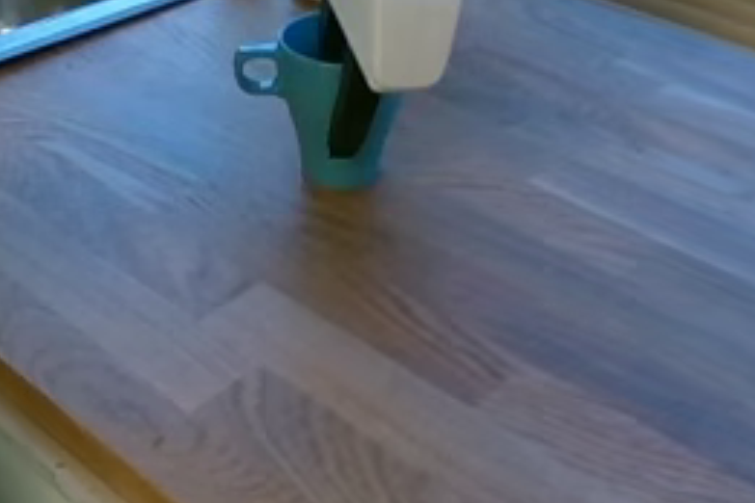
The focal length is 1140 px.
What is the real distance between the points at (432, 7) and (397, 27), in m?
0.019
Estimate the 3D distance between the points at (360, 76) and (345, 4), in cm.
4.6
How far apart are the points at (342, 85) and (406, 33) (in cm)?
10.2
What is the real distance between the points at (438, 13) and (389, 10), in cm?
2.5
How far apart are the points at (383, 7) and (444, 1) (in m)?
0.030
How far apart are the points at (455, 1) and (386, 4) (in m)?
0.035
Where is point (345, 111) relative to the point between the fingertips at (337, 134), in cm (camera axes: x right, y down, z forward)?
0.2, -1.2, -5.2
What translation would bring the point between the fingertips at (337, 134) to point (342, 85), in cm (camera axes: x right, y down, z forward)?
0.0, -2.6, -5.8
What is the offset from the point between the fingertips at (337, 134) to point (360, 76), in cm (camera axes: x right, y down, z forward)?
0.9, -3.0, -7.1
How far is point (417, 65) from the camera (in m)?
0.562
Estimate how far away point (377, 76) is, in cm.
56.3
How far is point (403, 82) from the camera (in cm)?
56.7
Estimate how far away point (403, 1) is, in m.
0.544
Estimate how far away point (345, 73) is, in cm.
64.2
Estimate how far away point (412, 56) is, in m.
0.559
